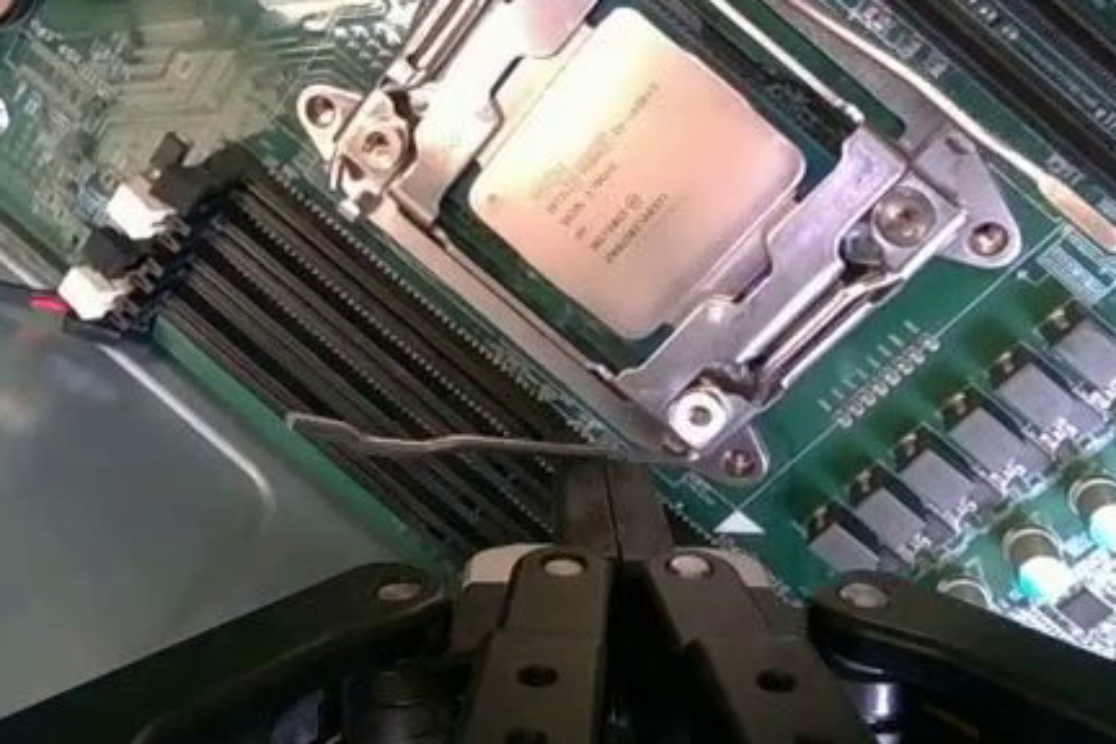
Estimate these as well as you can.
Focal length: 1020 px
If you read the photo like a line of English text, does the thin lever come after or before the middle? after
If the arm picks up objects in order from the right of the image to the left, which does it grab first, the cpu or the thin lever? the thin lever
